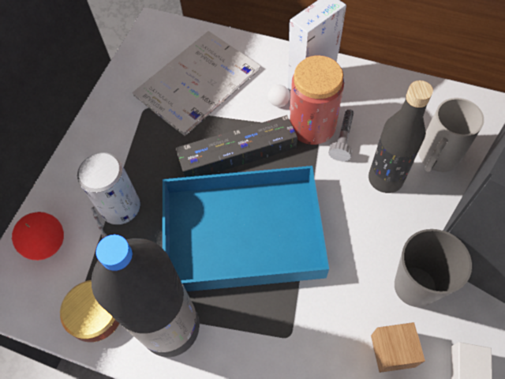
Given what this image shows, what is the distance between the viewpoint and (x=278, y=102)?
917 millimetres

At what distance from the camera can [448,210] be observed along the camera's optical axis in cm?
83.6

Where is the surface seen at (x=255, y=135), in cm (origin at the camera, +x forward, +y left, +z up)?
(87.1, -0.5, 9.1)

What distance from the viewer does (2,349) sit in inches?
60.59

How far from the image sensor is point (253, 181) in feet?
2.809

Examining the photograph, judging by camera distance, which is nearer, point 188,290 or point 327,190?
point 188,290

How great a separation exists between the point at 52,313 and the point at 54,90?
0.540 m

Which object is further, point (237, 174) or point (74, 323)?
point (237, 174)

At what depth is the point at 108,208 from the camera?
2.581ft

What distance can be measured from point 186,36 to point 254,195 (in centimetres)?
38.4

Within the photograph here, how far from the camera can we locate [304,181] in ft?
2.839

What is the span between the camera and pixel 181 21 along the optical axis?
3.449 ft

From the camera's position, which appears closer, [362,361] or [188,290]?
[362,361]

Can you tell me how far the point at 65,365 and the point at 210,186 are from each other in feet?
3.152

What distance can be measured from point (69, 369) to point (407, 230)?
1.133 meters

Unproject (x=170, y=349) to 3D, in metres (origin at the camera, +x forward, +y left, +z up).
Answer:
(0.700, 0.110, -0.216)

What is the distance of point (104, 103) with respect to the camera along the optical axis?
96.1cm
